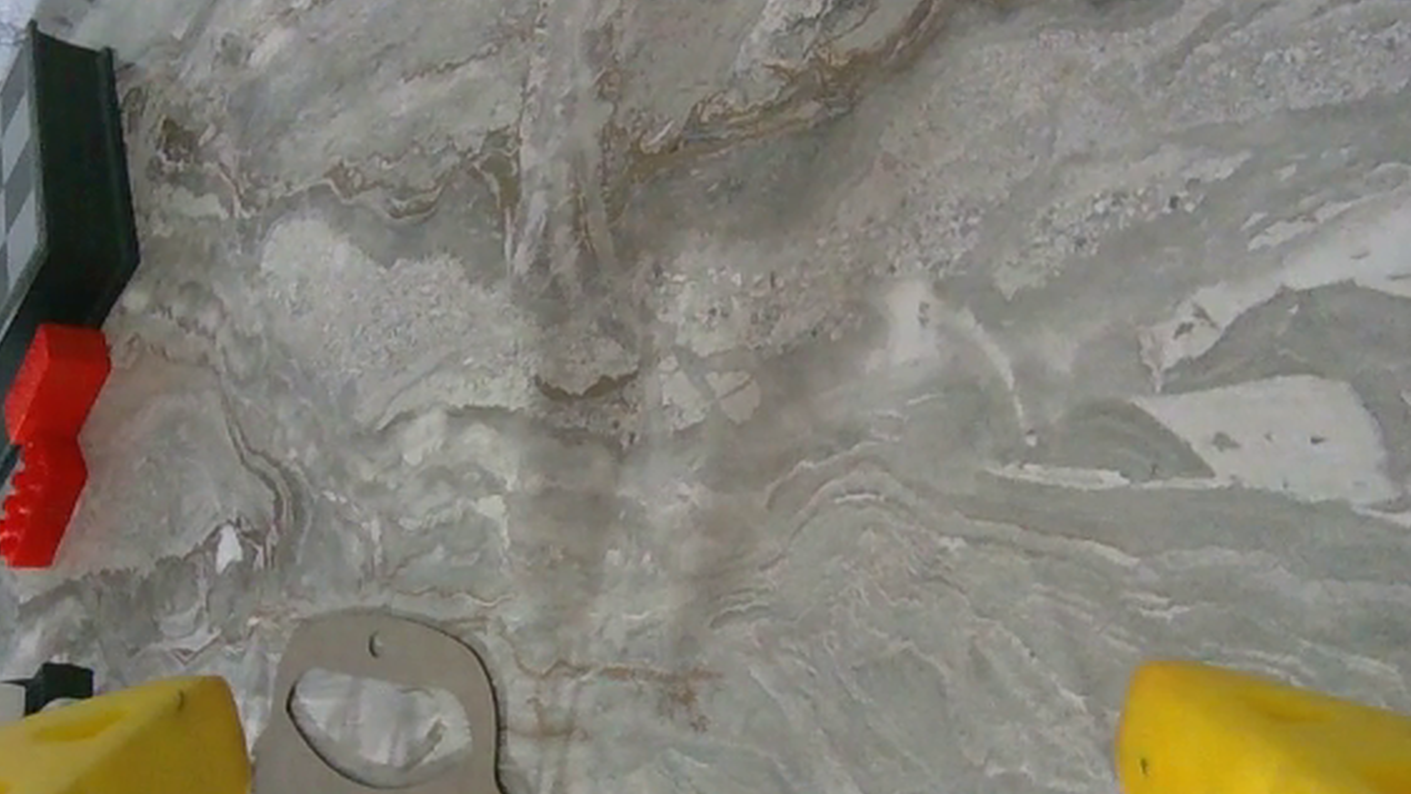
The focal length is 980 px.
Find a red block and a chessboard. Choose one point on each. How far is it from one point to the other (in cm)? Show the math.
Red block: at (61, 375), depth ≈ 49.1 cm
Chessboard: at (33, 244), depth ≈ 49.1 cm
Offset in the image plane ≈ 6.8 cm
Depth offset = 49.1 − 49.1 = 0.0 cm
Straight-line distance = √(offset in the image plane² + depth offset²) = √(6.8² + 0.0²) = 6.8 cm
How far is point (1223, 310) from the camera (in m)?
0.164
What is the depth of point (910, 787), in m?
0.188
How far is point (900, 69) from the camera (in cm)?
21.5
